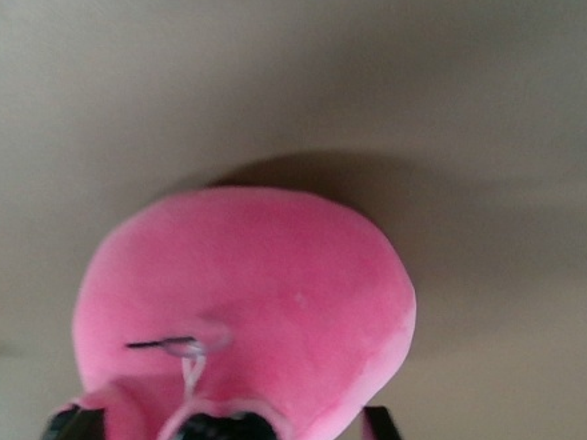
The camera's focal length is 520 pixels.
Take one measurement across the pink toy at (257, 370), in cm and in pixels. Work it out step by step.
Physical size ~ 14.8 cm
Edges: (80, 370), (396, 370)
Size in the image = 396 - 80 = 316 px
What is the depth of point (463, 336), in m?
0.32
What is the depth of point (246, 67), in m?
0.27
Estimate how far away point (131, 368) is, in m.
0.21
